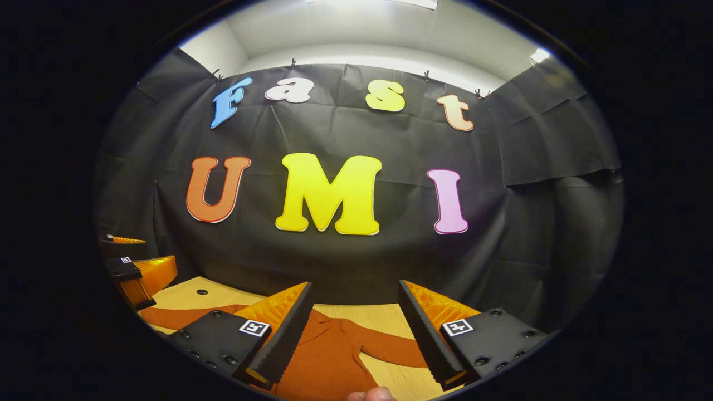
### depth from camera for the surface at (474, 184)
69.3 centimetres

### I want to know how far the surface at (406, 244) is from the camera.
60.3 centimetres

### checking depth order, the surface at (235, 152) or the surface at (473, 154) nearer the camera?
The surface at (235, 152)

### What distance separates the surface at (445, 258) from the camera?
64.1 centimetres

